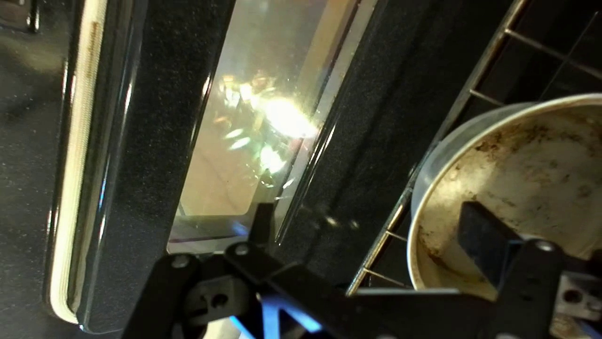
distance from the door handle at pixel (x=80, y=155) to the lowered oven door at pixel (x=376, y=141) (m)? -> approximately 0.30 meters
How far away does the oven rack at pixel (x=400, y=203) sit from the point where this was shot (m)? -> approximately 0.26 meters
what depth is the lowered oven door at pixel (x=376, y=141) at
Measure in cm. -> approximately 41 centimeters
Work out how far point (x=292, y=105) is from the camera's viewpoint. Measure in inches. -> approximately 15 inches
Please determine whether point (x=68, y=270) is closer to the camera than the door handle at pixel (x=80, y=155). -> no
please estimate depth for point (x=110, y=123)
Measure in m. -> approximately 0.25 meters
